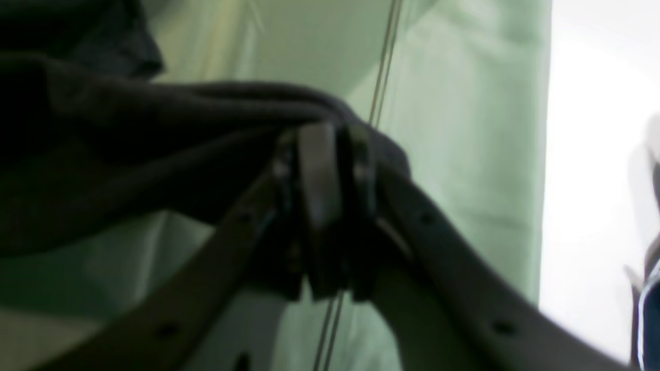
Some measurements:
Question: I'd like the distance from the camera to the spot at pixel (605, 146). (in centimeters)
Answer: 40.3 cm

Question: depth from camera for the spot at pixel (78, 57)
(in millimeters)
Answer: 276 mm

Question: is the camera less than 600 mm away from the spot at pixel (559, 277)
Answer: yes

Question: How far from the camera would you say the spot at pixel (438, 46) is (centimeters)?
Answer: 36.3 cm

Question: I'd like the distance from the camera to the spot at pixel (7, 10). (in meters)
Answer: 0.248 m

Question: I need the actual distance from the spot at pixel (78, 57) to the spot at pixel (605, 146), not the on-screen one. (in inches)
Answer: 18.1 in

